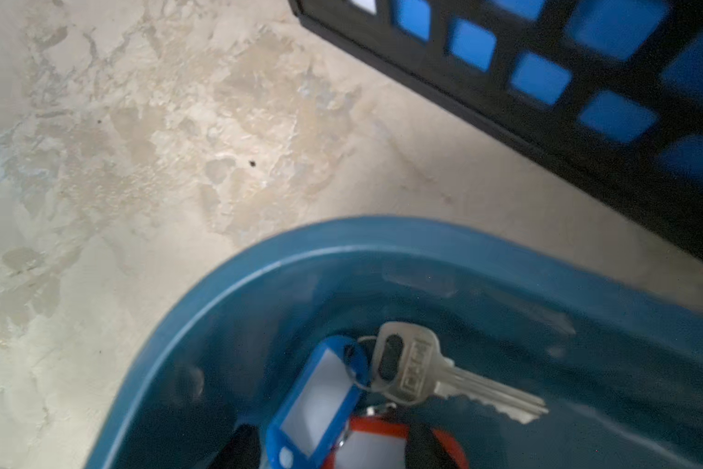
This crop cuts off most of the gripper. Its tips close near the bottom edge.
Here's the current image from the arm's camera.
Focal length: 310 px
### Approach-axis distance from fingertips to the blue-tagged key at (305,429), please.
Approximately 0.7 centimetres

